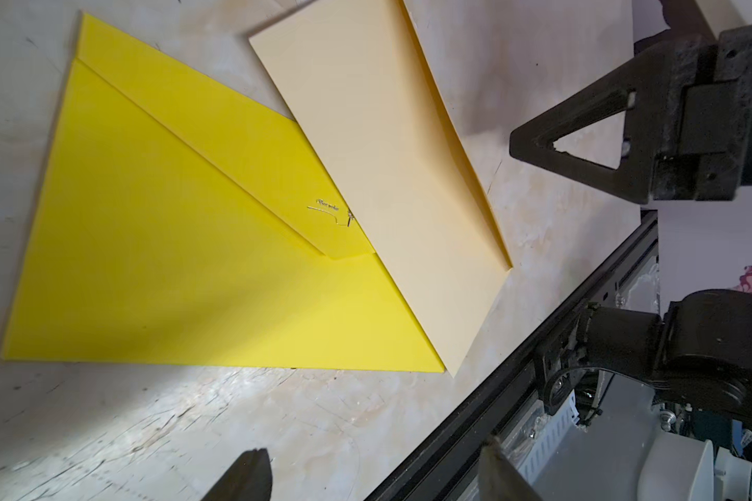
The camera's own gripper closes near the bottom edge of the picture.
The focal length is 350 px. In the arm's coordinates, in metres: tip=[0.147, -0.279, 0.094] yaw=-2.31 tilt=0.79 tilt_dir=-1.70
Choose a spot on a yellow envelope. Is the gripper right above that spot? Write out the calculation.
Yellow envelope: pixel (201, 254)
Spot straight below the gripper: (250, 383)
Error right in the picture ~ -0.021 m
Error up in the picture ~ 0.055 m
Picture right, in the arm's axes = (cos(yaw), sin(yaw)) = (cos(-2.31), sin(-2.31)) = (-0.674, -0.739)
Picture up, in the arm's axes = (-sin(yaw), cos(yaw)) = (0.739, -0.674)
Move = error right * picture right + error up * picture up = -0.021 * (-0.674, -0.739) + 0.055 * (0.739, -0.674) = (0.055, -0.022) m
Target = tip + move = (0.147, -0.279) + (0.055, -0.022) = (0.202, -0.301) m
Distance to move = sqrt(0.055**2 + (-0.022)**2) = 0.059 m
Lined up (within 0.02 m)? 0.059 >= 0.02, so no
